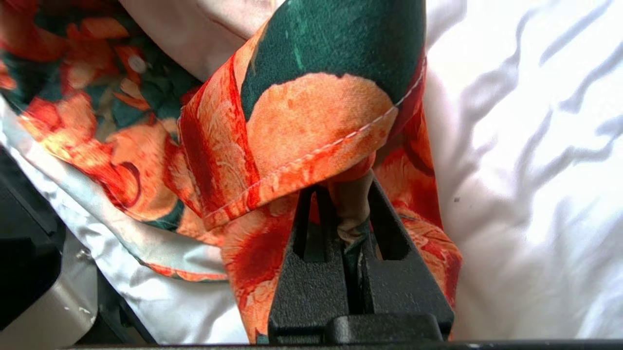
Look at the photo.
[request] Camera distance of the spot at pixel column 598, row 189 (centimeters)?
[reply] 20.5 centimeters
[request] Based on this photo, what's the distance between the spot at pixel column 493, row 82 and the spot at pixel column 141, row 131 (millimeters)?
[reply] 275 millimeters
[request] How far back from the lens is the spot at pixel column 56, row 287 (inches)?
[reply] 10.8 inches
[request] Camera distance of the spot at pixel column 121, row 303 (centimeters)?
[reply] 31.3 centimeters
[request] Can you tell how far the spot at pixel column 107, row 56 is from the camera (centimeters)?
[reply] 26.0 centimeters
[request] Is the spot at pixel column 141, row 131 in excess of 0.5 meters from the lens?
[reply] no
